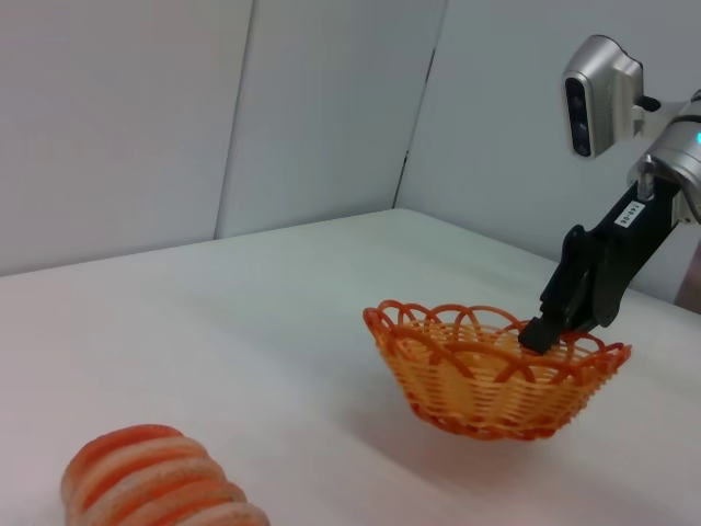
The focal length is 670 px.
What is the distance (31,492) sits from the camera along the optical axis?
27.8 cm

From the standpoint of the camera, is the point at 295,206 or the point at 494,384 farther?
the point at 295,206

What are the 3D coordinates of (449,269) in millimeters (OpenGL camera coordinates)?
(115, -3, -720)

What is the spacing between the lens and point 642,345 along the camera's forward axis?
0.640 m

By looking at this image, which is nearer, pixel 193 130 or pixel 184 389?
pixel 184 389

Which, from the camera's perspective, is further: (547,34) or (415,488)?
(547,34)

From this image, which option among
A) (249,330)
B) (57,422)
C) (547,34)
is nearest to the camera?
(57,422)

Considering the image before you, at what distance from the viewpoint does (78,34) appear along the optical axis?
43.2cm

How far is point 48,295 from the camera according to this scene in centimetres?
44.4

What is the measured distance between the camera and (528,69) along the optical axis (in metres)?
0.835

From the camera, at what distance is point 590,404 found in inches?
19.32

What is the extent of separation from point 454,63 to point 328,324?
0.505 m

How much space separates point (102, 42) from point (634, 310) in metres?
0.598

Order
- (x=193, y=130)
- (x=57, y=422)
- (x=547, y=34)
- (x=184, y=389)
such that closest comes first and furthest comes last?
1. (x=57, y=422)
2. (x=184, y=389)
3. (x=193, y=130)
4. (x=547, y=34)

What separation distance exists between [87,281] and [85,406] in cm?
15.9

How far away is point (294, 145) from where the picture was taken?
67.9 cm

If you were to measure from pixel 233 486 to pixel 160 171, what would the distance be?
1.107ft

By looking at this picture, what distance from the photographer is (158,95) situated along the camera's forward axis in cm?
50.5

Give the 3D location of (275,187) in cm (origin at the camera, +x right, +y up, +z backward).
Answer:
(-6.9, 8.0, -67.8)

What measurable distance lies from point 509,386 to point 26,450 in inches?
8.95

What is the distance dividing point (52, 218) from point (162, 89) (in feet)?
0.414

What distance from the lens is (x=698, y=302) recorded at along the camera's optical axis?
808 mm

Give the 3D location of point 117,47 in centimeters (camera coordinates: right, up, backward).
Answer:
(-15.4, 14.9, -46.1)
